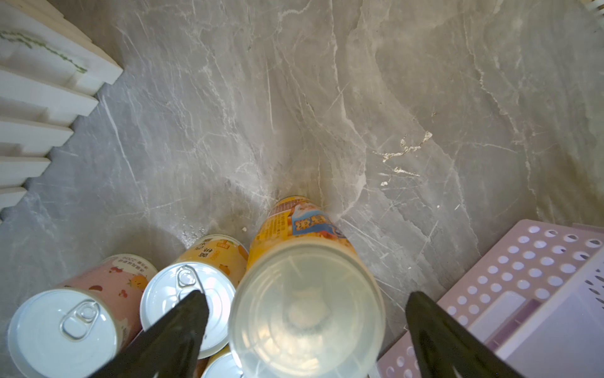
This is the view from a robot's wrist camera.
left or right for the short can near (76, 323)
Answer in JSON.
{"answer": "left"}
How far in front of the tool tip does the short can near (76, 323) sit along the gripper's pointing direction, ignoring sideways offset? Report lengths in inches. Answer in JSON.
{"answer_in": 1.4}
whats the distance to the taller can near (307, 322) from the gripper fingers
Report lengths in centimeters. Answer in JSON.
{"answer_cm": 1.1}
